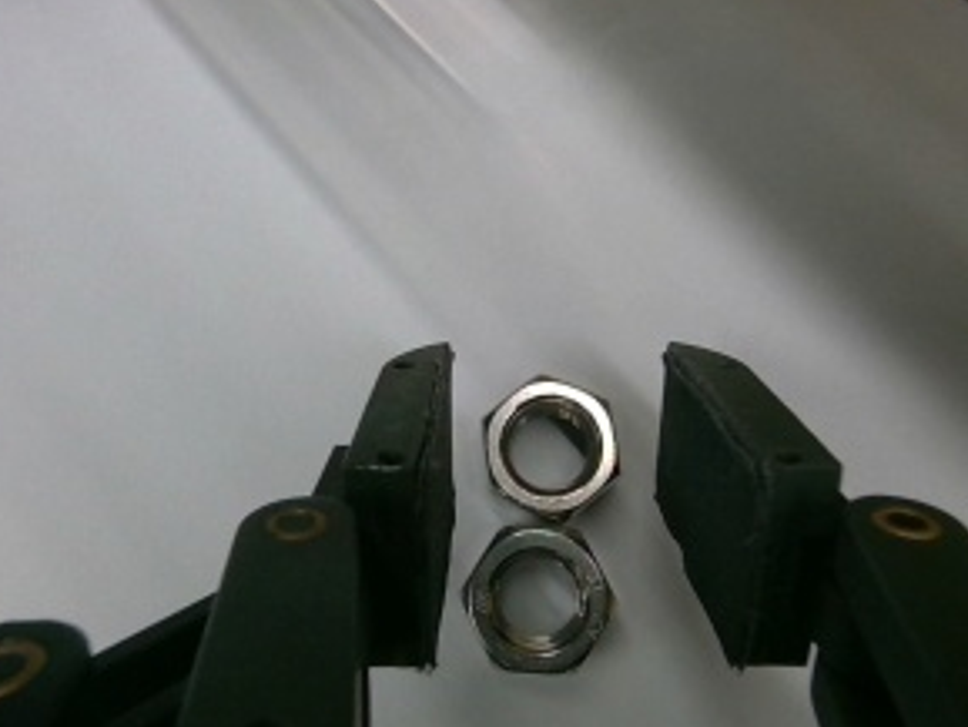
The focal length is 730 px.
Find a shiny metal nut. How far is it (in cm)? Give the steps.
Pixel: (550, 651)
Endpoints: (503, 529), (572, 667)
Apparent span = sqrt((572 - 503)**2 + (667 - 529)**2) = 154 px
Actual span ~ 2.3 cm
Distance = focal length * actual span / apparent span = 730 * 2.3 / 154 = 10.9 cm
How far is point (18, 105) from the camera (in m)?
0.147
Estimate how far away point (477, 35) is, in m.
0.142
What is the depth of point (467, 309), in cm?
13.0
